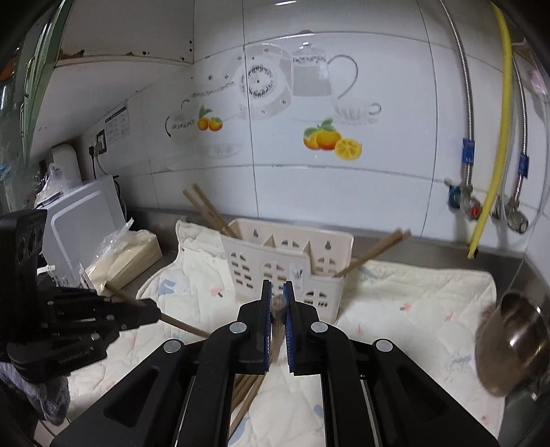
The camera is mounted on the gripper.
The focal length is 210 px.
more remote of the spot at (122, 93) and the spot at (306, 283): The spot at (122, 93).
point-to-point distance the spot at (173, 310)–the spot at (327, 163): 0.39 m.
depth of the spot at (157, 259): 0.52 m.
distance from the spot at (157, 259) to the spot at (122, 93): 0.48 m.
depth reading for the spot at (443, 239): 0.31 m.
the spot at (306, 283) ↔ the spot at (448, 173) distance: 0.30 m.
